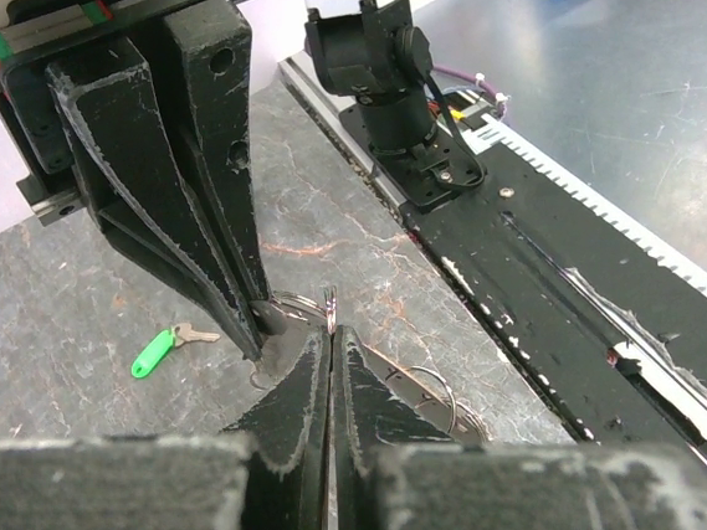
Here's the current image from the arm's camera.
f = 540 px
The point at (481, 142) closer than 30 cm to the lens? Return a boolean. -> false
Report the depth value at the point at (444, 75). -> The depth is 58.9 cm.
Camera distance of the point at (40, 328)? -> That's 52.7 cm.
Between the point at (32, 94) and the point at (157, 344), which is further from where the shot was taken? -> The point at (157, 344), I'd say.
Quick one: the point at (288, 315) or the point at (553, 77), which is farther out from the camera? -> the point at (553, 77)
